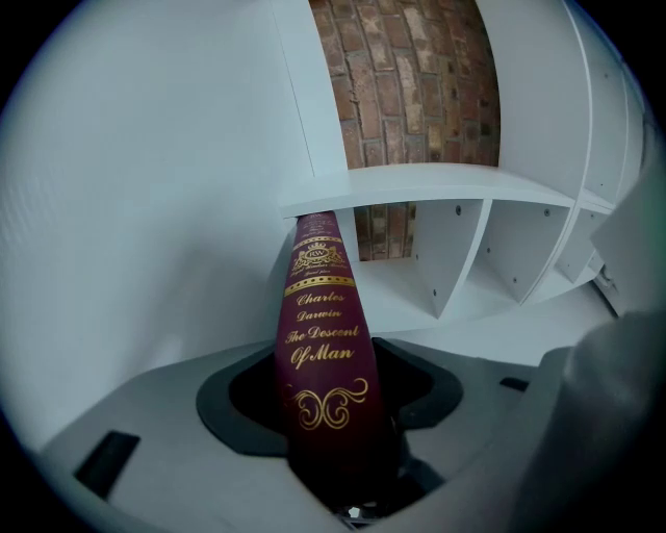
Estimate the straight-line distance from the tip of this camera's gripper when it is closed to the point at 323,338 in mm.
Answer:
48

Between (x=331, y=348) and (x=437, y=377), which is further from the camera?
(x=331, y=348)

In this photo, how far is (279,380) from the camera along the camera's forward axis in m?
0.060

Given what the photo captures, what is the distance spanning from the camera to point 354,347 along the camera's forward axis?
2.67 inches

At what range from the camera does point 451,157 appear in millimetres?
303

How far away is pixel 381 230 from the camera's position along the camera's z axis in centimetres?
44.6

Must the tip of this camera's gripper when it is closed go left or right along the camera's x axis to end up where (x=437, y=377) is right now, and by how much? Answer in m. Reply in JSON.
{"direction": "right", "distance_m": 0.029}

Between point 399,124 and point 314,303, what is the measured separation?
432mm

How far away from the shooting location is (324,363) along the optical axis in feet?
0.197

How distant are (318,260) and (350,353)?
61 mm

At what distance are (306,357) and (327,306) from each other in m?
0.028

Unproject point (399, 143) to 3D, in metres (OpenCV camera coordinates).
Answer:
(0.157, -0.293, 0.306)

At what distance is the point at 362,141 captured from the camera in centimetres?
31.1

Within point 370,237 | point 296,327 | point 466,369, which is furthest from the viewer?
point 370,237

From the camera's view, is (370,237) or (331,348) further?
(370,237)

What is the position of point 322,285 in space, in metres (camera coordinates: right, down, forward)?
(-0.007, 0.012, 0.092)

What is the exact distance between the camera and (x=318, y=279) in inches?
3.75

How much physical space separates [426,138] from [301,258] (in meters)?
0.431

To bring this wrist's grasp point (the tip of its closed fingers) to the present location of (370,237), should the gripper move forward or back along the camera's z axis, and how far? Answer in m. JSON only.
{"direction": "forward", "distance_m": 0.355}

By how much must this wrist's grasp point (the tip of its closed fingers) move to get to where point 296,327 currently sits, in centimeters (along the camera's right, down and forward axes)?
(-2.7, -2.2, -3.5)

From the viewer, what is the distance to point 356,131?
0.299m

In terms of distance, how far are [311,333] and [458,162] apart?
1.672 feet

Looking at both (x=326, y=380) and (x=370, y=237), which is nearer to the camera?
(x=326, y=380)

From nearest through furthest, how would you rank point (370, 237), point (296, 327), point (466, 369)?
point (466, 369) → point (296, 327) → point (370, 237)

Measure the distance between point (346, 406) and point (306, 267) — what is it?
0.079 m

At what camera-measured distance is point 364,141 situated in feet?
1.019

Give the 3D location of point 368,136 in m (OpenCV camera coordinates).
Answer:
(0.082, -0.301, 0.304)
